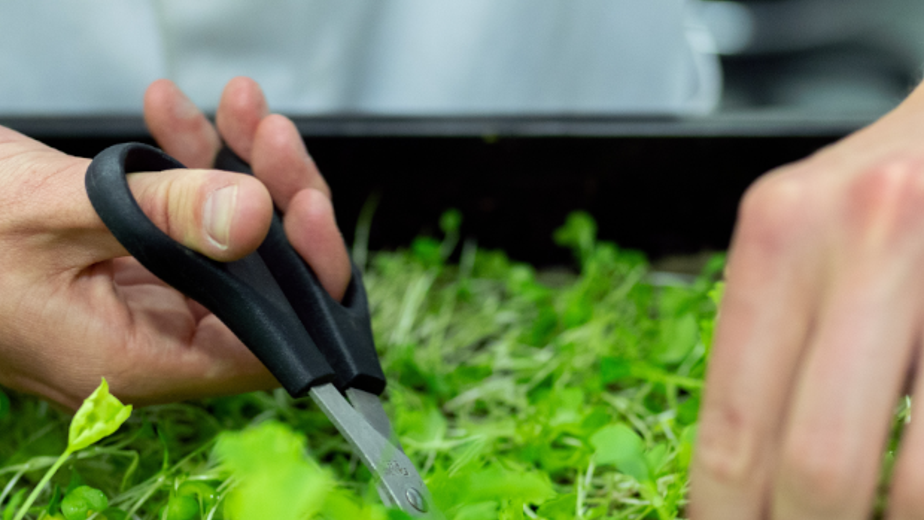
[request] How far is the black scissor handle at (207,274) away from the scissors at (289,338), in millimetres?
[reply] 25 mm
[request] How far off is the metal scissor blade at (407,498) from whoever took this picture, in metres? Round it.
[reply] 0.31 m
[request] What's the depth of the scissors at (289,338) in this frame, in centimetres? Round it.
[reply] 32 cm
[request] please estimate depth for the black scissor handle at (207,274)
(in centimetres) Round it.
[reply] 31 cm
